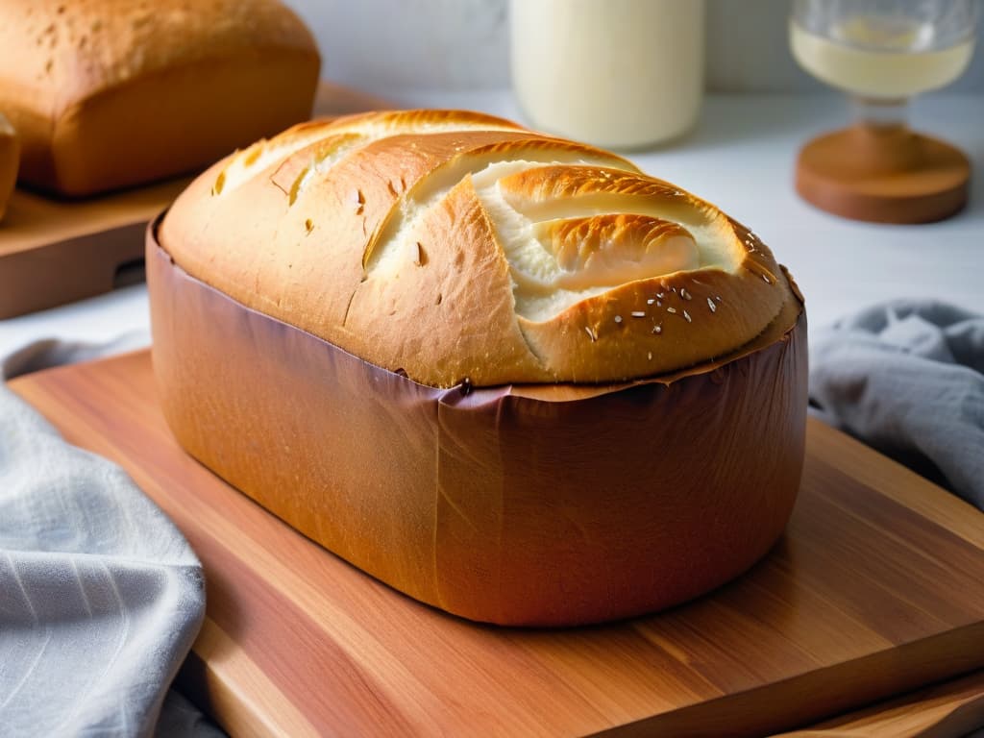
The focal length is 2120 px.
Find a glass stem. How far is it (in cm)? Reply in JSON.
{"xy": [879, 112], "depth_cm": 95.5}
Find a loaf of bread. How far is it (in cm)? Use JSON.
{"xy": [482, 362], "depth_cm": 61.9}
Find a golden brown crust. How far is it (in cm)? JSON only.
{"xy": [476, 254], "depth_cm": 62.7}
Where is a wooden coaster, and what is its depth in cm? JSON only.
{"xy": [883, 175], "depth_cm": 94.6}
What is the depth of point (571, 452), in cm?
61.4
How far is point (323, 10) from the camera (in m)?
1.072
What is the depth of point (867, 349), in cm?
74.9
